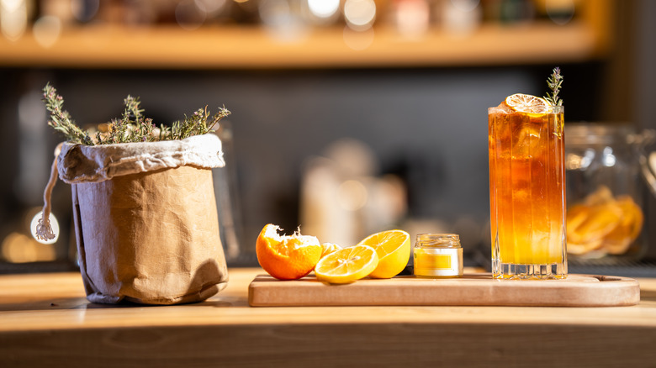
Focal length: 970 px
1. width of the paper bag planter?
0.151 m.
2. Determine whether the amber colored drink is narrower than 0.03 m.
No.
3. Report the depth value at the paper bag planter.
0.855 m.
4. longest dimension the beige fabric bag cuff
0.144 m.
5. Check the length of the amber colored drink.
0.152 m.
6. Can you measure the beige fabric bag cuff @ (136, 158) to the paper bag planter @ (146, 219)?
0.056 m.
